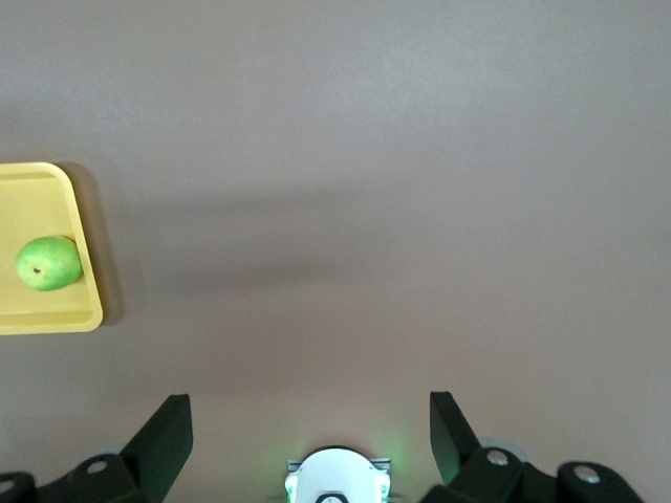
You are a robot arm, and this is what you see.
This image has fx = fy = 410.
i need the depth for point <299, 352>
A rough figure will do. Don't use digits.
six hundred sixty-seven millimetres
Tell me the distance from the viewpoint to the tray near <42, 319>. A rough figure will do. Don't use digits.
six hundred fifty-three millimetres
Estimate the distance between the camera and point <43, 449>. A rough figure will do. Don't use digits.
seven hundred fifty-three millimetres
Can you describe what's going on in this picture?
A camera looks down on a mostly bare grey surface, with a yellow tray holding a green apple partly in view on the left. Two black gripper fingers and a white rounded part with a greenish glow show along the bottom edge.
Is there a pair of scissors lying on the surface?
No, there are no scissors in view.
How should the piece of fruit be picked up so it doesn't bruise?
Gently, with a light grip.
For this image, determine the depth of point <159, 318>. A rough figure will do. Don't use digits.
six hundred fifty-nine millimetres
